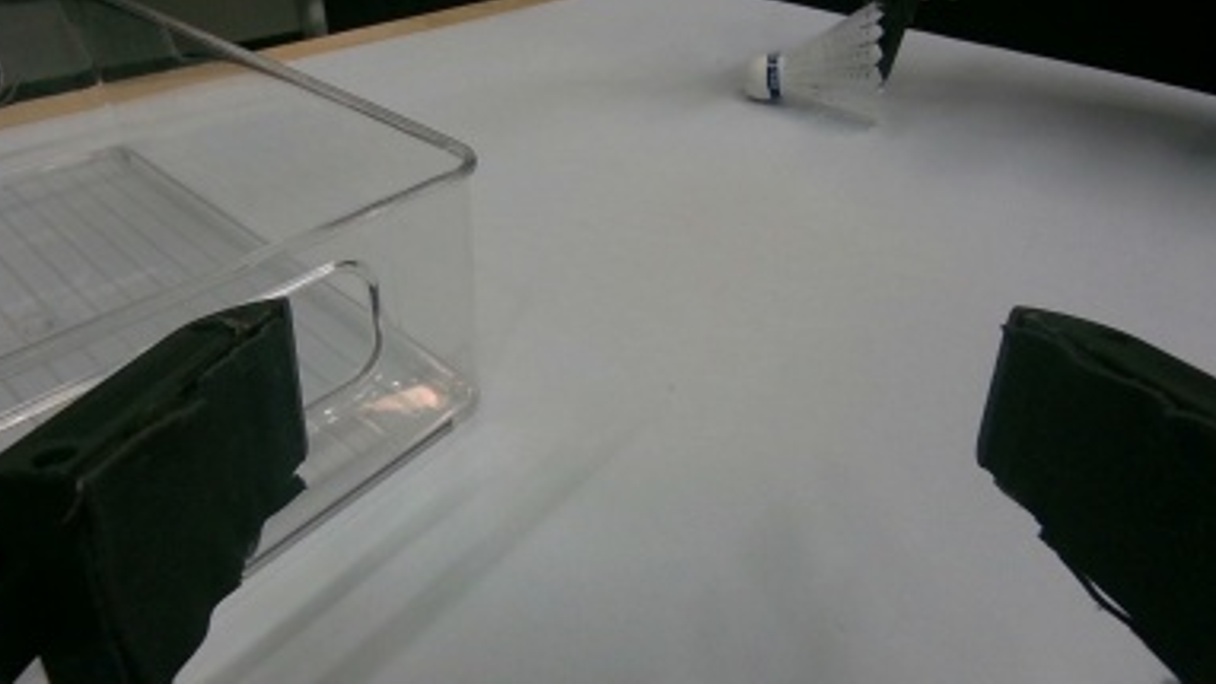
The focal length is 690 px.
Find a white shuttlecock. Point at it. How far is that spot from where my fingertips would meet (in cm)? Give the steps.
Where the fingertips would meet: at (635, 348), depth ≈ 11.4 cm
White shuttlecock: at (826, 71), depth ≈ 40.4 cm
Ahead = object depth − fingertip depth = 40.4 − 11.4 = 29.0 cm
Right of the fingertips ≈ 13.7 cm
Down from the fingertips ≈ -14.3 cm
Distance = √(ahead² + right² + down²) = √(29.0² + 13.7² + (-14.3)²) = 35.1 cm
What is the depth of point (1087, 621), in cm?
16.1
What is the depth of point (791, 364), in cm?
22.7
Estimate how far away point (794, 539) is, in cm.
17.5
